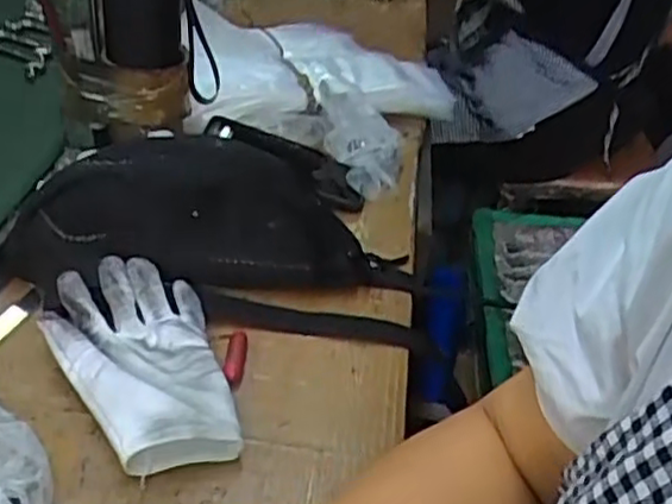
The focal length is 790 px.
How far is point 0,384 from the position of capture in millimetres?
514

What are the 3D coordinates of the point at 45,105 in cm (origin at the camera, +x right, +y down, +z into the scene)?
(-28.1, -14.2, 75.8)

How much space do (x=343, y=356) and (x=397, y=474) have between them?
19.1 centimetres

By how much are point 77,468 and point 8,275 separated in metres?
0.196

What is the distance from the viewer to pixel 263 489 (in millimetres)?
466

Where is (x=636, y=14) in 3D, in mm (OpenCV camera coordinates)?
(394, -311, 1036)

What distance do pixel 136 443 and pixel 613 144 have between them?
0.943 meters

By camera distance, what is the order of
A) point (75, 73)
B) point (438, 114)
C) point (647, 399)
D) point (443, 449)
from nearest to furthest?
1. point (647, 399)
2. point (443, 449)
3. point (75, 73)
4. point (438, 114)

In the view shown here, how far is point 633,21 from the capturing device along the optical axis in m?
1.038

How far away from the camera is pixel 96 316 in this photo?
0.552m

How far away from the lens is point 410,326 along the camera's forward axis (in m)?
0.604

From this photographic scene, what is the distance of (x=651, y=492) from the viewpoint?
26.0 centimetres

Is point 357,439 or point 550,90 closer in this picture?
point 357,439

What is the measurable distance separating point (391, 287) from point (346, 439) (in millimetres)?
163

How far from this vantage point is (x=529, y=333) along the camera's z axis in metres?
0.351

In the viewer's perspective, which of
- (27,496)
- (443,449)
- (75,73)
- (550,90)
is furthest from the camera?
(550,90)

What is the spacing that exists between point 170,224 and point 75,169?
131 mm

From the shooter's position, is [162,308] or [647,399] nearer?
[647,399]

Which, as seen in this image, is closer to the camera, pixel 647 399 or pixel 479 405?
pixel 647 399

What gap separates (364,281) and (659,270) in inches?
14.11

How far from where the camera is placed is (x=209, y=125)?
2.543ft

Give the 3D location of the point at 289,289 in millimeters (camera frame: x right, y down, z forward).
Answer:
(-36, 29, 607)

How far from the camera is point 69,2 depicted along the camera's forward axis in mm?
730
